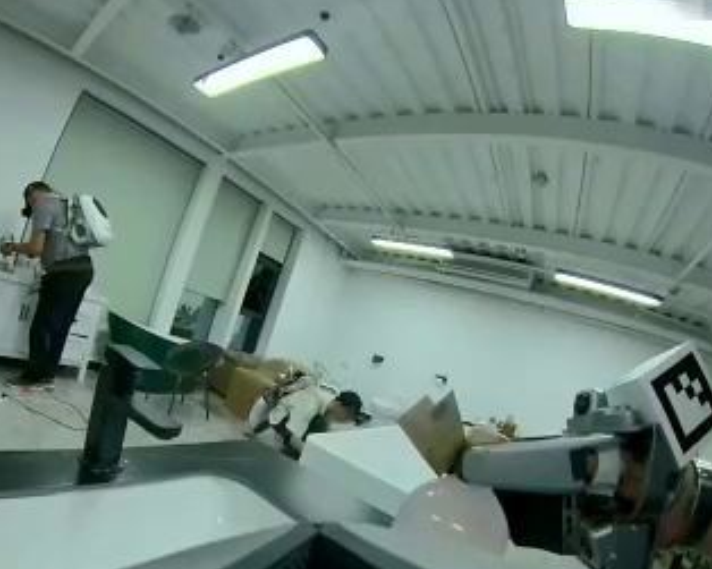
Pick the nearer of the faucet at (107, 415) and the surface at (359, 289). the faucet at (107, 415)
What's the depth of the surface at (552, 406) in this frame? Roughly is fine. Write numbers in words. thirteen feet
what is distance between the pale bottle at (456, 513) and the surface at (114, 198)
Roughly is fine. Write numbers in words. thirteen feet
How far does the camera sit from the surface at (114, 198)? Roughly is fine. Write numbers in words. ten feet
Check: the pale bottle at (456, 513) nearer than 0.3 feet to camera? no
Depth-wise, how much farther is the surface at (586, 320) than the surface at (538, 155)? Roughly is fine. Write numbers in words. five feet
